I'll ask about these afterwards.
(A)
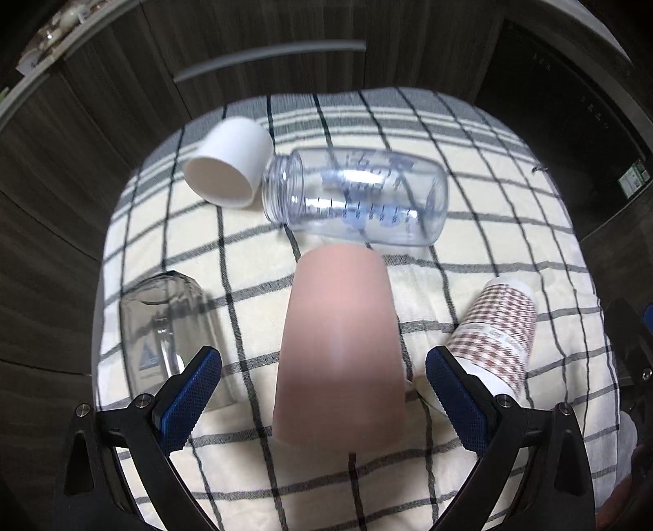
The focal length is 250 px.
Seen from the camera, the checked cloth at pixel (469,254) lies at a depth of 196 millimetres.
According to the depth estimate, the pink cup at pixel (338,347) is 114 millimetres from the camera.
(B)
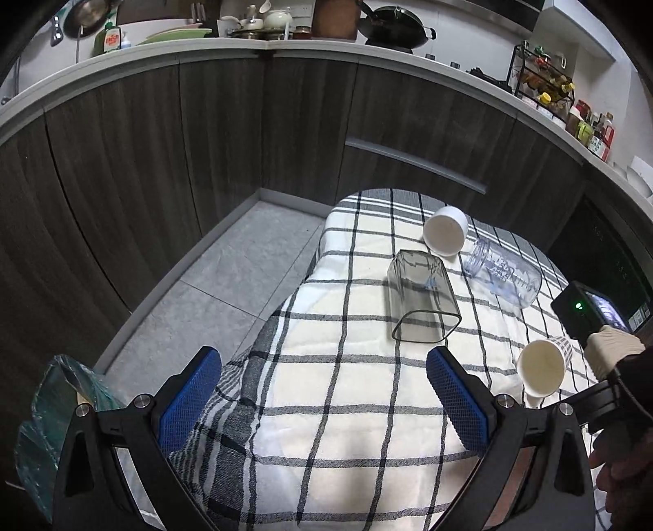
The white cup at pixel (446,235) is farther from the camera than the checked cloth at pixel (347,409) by 144 millimetres.
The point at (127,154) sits 430 millimetres from the camera.
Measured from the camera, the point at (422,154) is 819 millimetres away.
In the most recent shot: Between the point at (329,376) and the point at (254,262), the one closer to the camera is the point at (329,376).
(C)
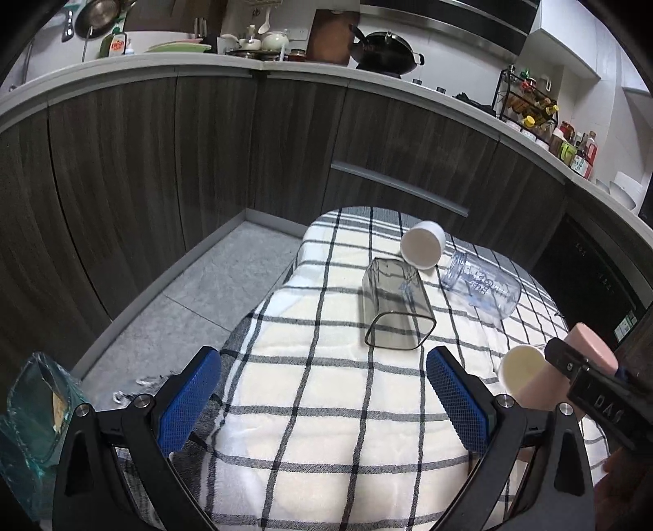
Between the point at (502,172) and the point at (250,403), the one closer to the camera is the point at (250,403).
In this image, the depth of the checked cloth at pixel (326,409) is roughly 198 millimetres.
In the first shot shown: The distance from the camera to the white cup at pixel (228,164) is 162 millimetres.
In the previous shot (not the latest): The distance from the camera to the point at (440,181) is 857 millimetres.
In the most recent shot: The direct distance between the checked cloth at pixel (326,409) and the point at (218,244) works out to 1077 millimetres.
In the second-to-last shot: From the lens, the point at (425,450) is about 178 millimetres away.
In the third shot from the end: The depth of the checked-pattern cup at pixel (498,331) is 119 millimetres.
